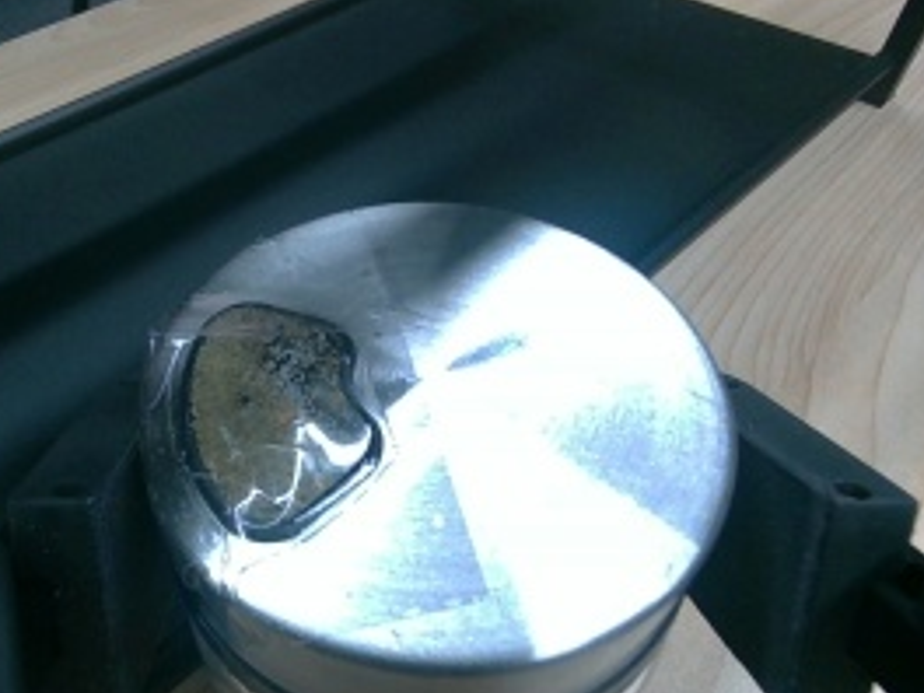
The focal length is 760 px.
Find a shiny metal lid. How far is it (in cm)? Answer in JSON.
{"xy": [439, 435], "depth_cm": 7.6}
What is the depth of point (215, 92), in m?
0.26
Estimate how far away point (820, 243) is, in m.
0.22
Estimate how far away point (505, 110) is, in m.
0.25
